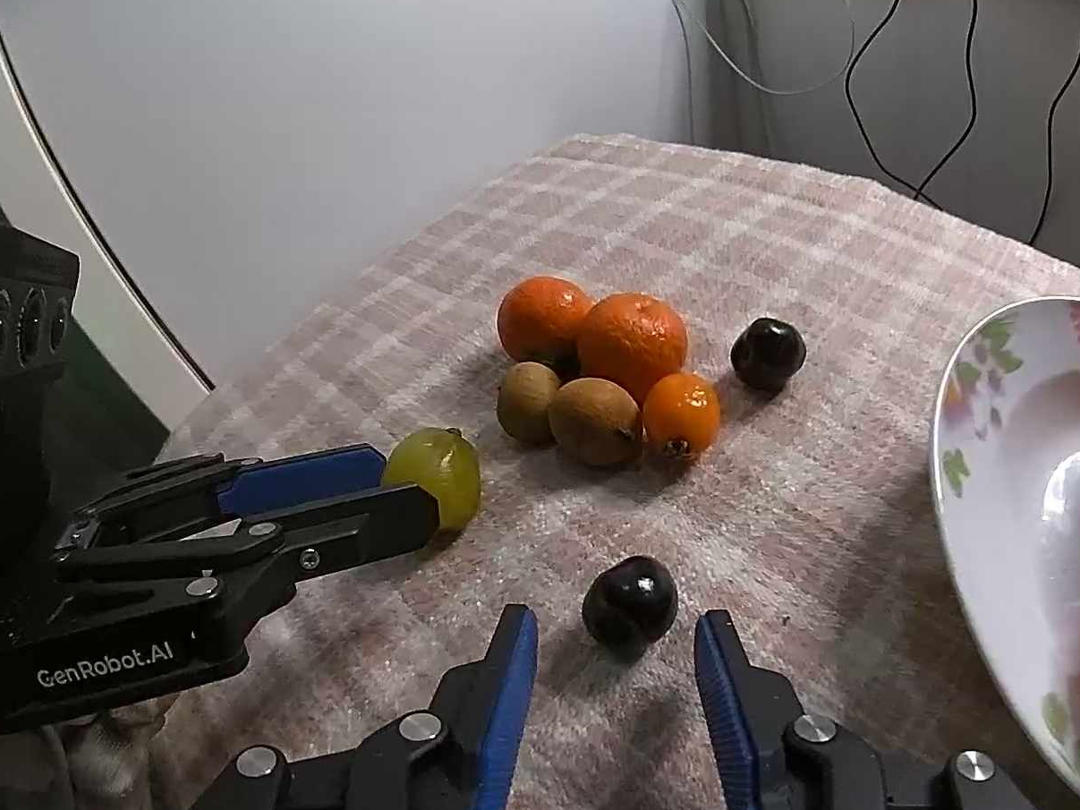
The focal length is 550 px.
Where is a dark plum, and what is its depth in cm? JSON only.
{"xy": [631, 600], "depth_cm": 12.6}
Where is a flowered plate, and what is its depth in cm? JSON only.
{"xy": [1027, 492], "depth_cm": 13.3}
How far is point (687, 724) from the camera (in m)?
0.125
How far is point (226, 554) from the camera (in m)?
0.098
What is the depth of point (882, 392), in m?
0.176
